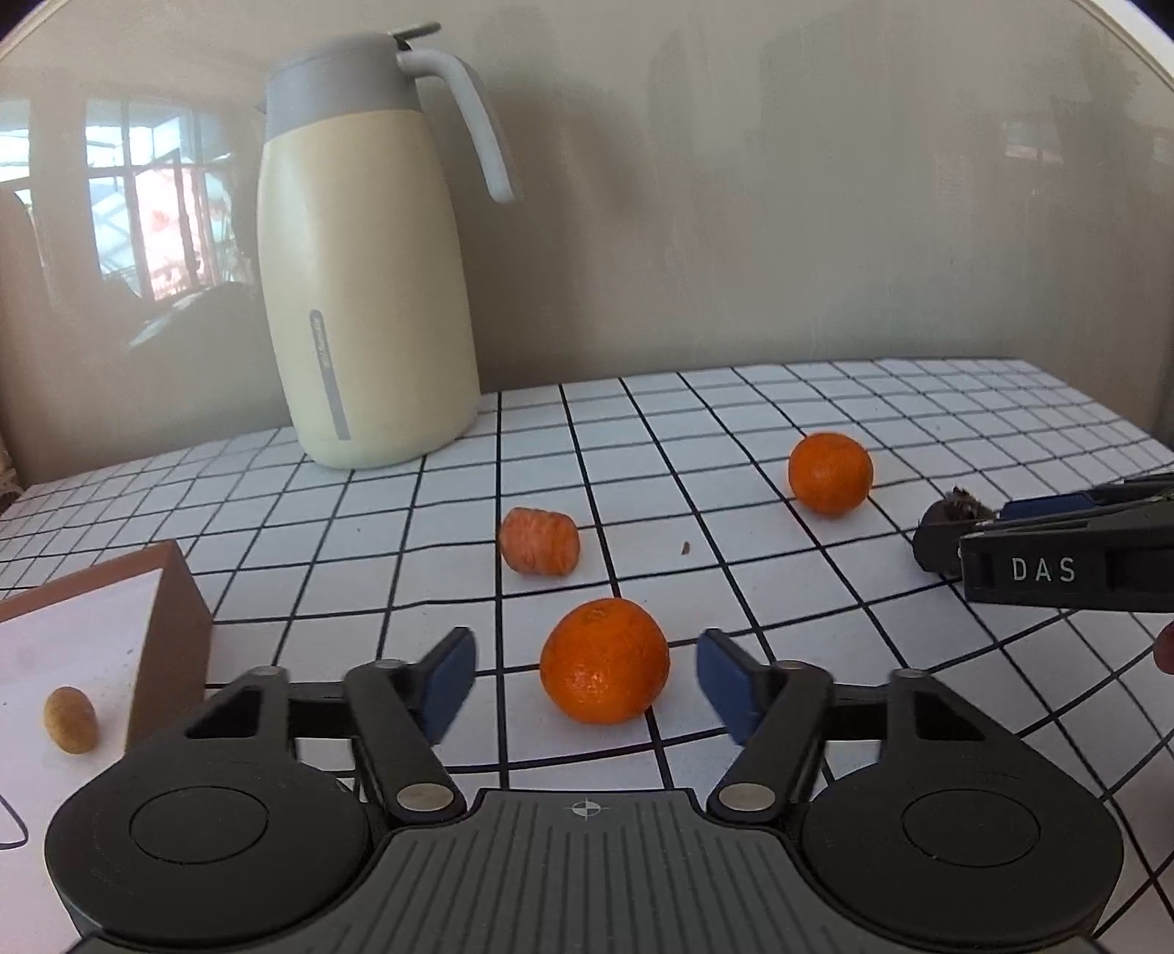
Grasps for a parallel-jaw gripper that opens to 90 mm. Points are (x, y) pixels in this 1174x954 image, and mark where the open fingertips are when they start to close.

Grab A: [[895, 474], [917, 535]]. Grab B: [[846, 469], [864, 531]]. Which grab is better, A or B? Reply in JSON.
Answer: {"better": "B", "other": "misses"}

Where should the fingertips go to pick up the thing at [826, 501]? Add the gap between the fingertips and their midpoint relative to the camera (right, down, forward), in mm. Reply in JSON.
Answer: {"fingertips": [[770, 459], [879, 539]], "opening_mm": 84, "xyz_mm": [116, -6, 256]}

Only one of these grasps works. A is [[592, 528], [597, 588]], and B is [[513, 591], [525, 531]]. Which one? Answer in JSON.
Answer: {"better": "B", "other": "slips"}

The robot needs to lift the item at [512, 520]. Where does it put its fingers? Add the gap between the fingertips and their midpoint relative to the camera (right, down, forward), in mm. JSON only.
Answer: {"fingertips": [[497, 547], [586, 569]], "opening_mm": 43, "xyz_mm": [-20, 22, 235]}

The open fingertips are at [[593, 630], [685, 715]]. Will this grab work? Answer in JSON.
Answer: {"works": true}

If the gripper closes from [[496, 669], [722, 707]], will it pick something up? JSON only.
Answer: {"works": true}

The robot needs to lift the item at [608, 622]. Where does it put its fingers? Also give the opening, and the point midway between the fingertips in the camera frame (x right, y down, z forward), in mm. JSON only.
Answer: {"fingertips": [[511, 690], [701, 677]], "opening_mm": 62, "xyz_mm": [6, 58, 172]}

